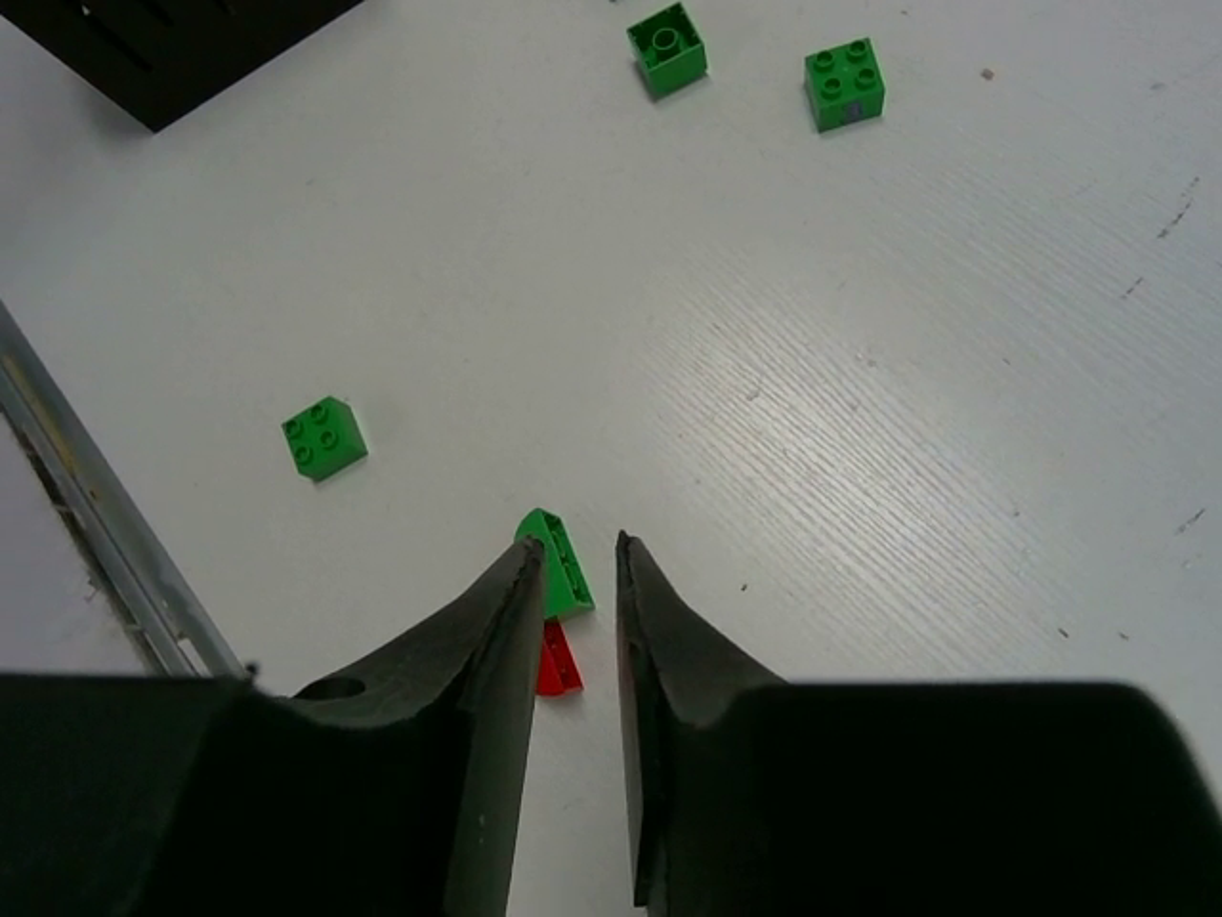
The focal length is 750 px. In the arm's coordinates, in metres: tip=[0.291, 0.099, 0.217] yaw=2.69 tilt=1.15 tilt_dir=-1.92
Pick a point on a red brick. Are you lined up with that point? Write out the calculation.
Red brick: pixel (556, 658)
Spot straight below the gripper: (693, 616)
Offset right in the picture ≈ -0.060 m
Offset up in the picture ≈ -0.019 m
Picture right, in the arm's axes = (cos(yaw), sin(yaw)) = (cos(2.69), sin(2.69)) = (-0.900, 0.436)
Picture up, in the arm's axes = (-sin(yaw), cos(yaw)) = (-0.436, -0.900)
Move = offset right × picture right + offset up × picture up = -0.060 × (-0.900, 0.436) + (-0.019) × (-0.436, -0.900) = (0.062, -0.009) m
Target = tip + move = (0.291, 0.099) + (0.062, -0.009) = (0.353, 0.090) m
Distance to move = √(0.062² + (-0.009)²) = 0.063 m
Lined up (within 0.02 m)? 0.063 ≥ 0.02, so no
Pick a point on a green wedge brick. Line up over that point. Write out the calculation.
Green wedge brick: pixel (568, 564)
Spot straight below the gripper: (693, 616)
Offset right in the picture ≈ -0.054 m
Offset up in the picture ≈ 0.023 m
Picture right, in the arm's axes = (cos(yaw), sin(yaw)) = (cos(2.69), sin(2.69)) = (-0.900, 0.436)
Picture up, in the arm's axes = (-sin(yaw), cos(yaw)) = (-0.436, -0.900)
Move = offset right × picture right + offset up × picture up = -0.054 × (-0.900, 0.436) + 0.023 × (-0.436, -0.900) = (0.039, -0.044) m
Target = tip + move = (0.291, 0.099) + (0.039, -0.044) = (0.330, 0.055) m
Distance to move = √(0.039² + (-0.044)²) = 0.059 m
Lined up to begin with (within 0.02 m)? 0.059 ≥ 0.02, so no
